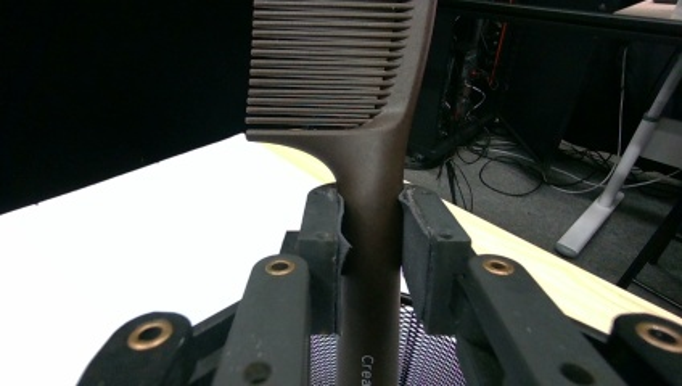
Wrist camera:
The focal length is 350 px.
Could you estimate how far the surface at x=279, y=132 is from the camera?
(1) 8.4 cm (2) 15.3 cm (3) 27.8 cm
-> (1)
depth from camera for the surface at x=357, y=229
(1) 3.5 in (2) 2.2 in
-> (1)
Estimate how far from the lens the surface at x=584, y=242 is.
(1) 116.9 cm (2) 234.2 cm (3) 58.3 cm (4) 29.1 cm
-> (1)
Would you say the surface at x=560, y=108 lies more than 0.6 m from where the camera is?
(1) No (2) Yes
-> (2)
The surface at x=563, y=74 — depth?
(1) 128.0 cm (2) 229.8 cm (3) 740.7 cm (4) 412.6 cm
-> (1)
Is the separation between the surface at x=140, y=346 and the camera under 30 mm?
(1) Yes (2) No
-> (2)
